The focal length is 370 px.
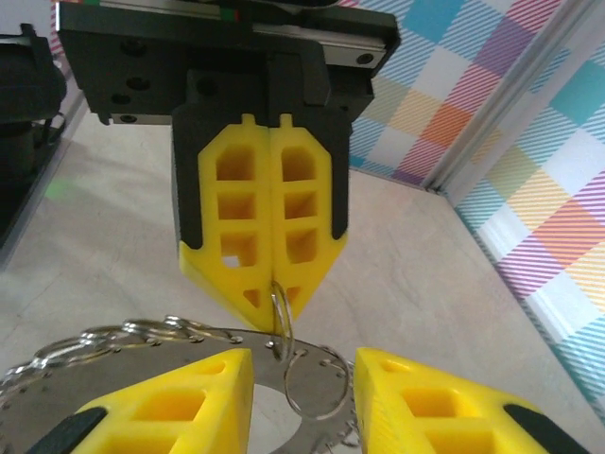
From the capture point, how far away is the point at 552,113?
68.3cm

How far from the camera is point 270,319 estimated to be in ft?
0.361

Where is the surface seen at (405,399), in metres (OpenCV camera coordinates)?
(0.020, 0.032, 0.069)

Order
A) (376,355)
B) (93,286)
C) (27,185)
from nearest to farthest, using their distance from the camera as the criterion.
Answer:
(376,355) → (93,286) → (27,185)

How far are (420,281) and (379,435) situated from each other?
0.514 meters

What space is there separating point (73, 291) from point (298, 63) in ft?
1.021

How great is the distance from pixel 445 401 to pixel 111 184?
17.65 inches

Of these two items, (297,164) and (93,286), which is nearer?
(297,164)

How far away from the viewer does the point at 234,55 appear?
4.01 inches

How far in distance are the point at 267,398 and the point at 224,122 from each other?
0.290 m

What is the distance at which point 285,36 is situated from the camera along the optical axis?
11.3 cm

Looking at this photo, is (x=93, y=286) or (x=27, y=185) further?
(x=27, y=185)

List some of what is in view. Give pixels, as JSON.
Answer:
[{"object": "small ring", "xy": [316, 388]}, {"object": "keyring", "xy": [283, 317]}]

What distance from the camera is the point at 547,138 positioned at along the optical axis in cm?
68.1

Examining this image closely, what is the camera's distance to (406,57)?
0.683 meters

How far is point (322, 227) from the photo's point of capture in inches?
4.38

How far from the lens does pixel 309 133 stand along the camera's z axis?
0.351 feet

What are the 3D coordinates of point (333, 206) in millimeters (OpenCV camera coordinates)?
(11, -6, 112)
